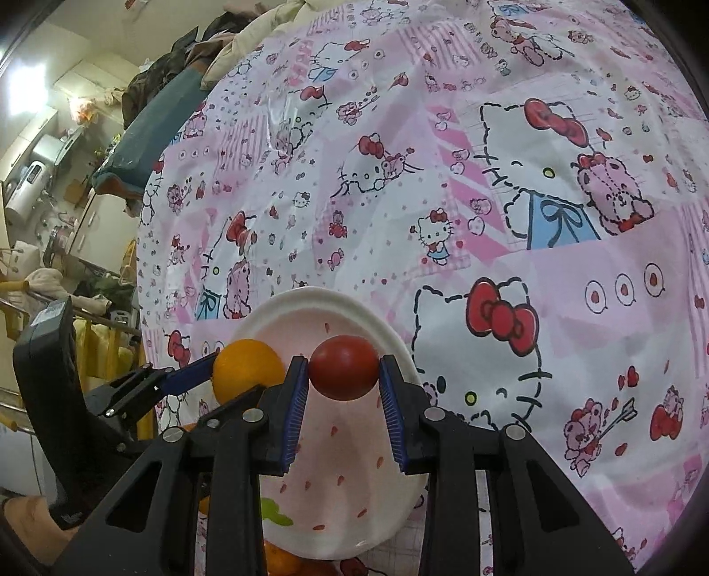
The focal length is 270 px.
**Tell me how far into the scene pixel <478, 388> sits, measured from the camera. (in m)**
Depth: 0.127 metres.

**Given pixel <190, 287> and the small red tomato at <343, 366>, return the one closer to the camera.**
Looks like the small red tomato at <343, 366>.

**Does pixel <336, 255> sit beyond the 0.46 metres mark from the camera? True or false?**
false

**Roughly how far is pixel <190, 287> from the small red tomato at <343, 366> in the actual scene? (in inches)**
Straight line: 10.8 inches.

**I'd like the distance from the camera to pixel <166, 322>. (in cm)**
29.7 centimetres.

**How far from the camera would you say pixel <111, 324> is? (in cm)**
About 105.4 centimetres from the camera.

